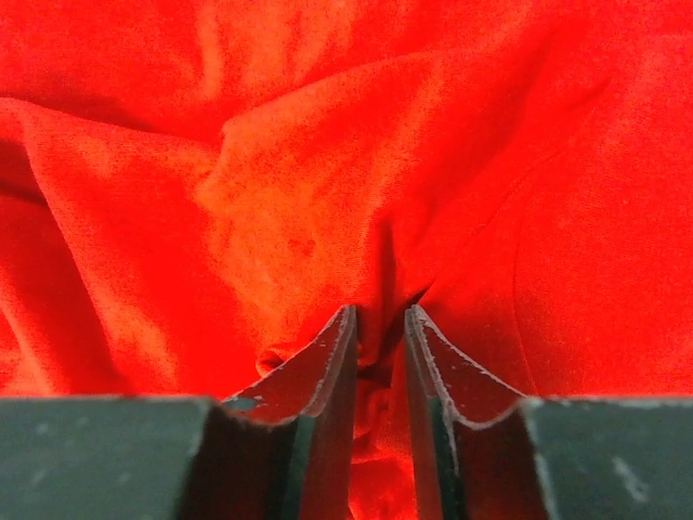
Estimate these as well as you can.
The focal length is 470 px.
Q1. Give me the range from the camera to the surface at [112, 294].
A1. 17.7 cm

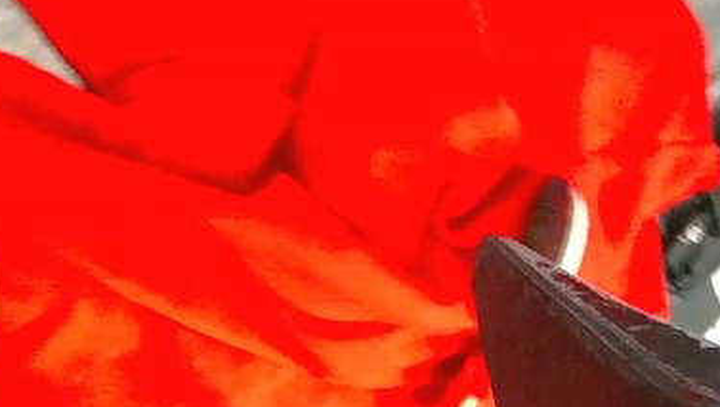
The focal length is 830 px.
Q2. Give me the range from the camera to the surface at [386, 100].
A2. 27.3 cm

